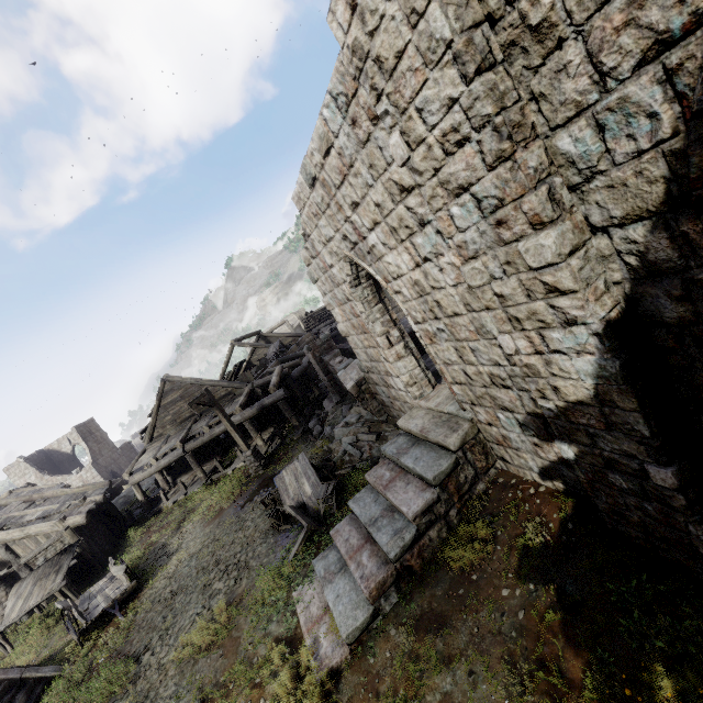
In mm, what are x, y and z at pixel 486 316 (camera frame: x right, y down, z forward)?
(1914, -492, 5000)

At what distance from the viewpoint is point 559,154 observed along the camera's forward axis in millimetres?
2963

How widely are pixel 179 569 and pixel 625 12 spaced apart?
16511mm

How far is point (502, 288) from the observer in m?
3.89

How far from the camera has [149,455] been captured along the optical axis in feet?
70.4

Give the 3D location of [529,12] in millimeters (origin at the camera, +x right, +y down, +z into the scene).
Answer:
(1305, -2478, 2570)

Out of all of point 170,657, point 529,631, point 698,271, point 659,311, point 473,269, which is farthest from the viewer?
point 170,657

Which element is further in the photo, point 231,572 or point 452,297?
point 231,572

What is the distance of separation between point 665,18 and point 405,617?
782 centimetres

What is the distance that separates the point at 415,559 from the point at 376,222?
6.26 metres

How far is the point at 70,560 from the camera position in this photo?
16.2 metres

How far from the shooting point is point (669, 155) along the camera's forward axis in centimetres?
239

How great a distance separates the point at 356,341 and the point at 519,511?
6.01 meters

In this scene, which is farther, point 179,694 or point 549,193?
point 179,694

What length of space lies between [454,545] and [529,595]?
172 centimetres

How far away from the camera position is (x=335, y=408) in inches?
653

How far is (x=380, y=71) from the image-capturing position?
3543 mm

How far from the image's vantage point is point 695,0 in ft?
6.34

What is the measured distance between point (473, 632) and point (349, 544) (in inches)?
124

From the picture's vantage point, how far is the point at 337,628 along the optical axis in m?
6.67

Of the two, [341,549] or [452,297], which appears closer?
[452,297]

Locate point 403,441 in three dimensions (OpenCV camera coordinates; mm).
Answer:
(1291, 2215, 8695)

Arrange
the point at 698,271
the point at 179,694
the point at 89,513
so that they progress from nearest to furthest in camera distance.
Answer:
the point at 698,271 → the point at 179,694 → the point at 89,513
